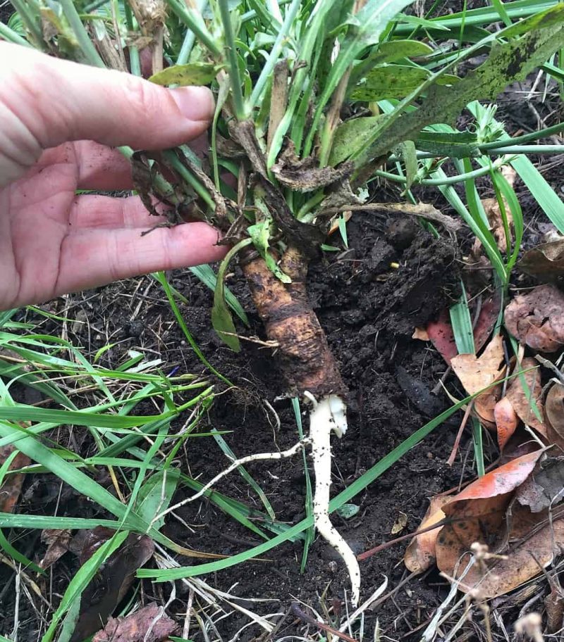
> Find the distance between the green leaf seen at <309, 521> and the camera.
28.4 cm
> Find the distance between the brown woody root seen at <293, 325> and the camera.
28.5 cm
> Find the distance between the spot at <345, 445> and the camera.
30.3 cm
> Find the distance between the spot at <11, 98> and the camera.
24.1 cm
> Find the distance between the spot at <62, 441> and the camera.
32.5 cm
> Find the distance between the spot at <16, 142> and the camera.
25.1 cm
